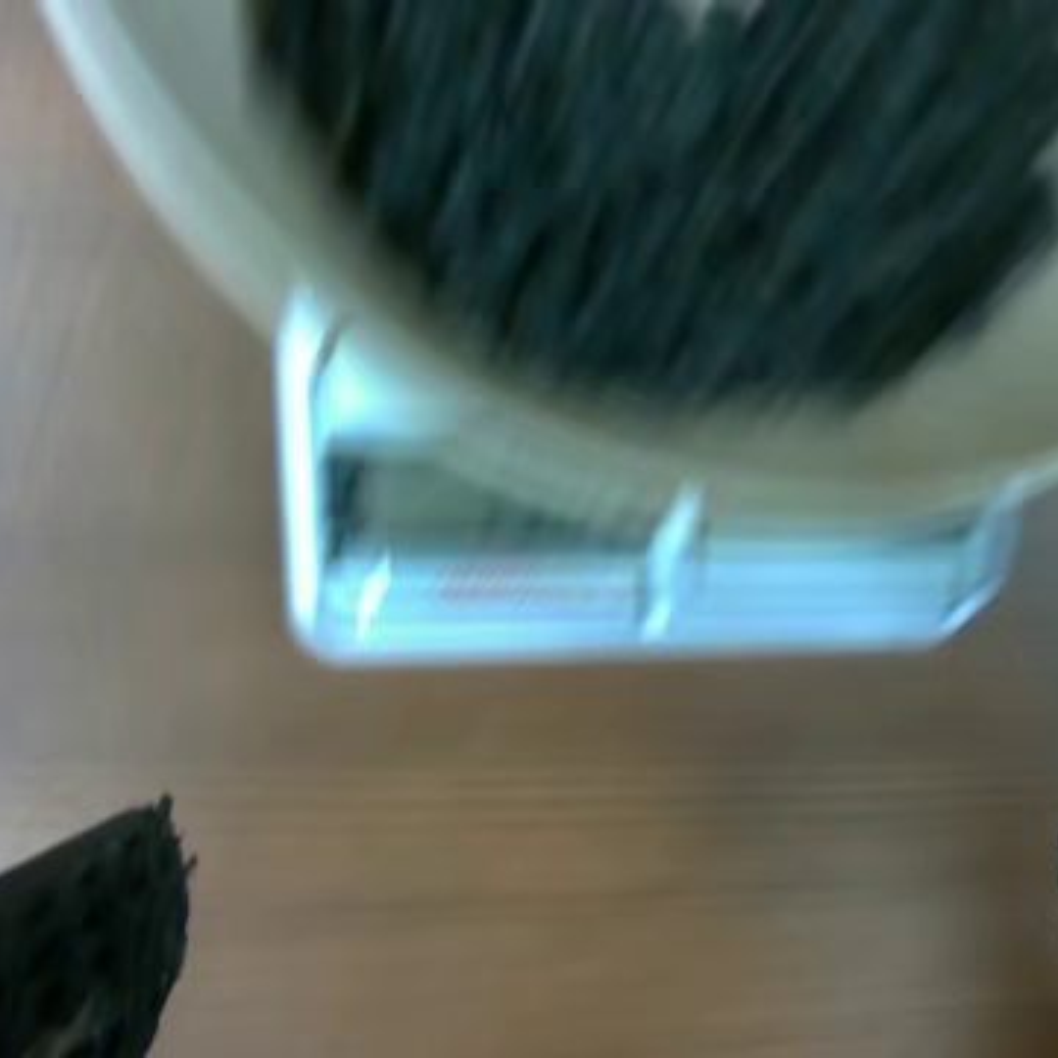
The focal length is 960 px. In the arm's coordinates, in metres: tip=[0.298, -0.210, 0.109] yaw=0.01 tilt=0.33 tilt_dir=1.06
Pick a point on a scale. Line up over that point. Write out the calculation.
Scale: pixel (442, 574)
Going straight down, the gripper lands at: (553, 589)
Error right in the image ≈ -0.023 m
Error up in the image ≈ 0.008 m
Image right, in the arm's axes = (cos(yaw), sin(yaw)) = (cos(0.01), sin(0.01)) = (1.000, 0.010)
Image up, in the arm's axes = (-sin(yaw), cos(yaw)) = (-0.010, 1.000)
Move = error right · image right + error up · image up = -0.023 · (1.000, 0.010) + 0.008 · (-0.010, 1.000) = (-0.023, 0.008) m
Goal = tip + move = (0.298, -0.210) + (-0.023, 0.008) = (0.275, -0.202) m
Distance to move = √((-0.023)² + 0.008²) = 0.024 m
Lined up already (within 0.02 m)? 0.024 ≥ 0.02, so no
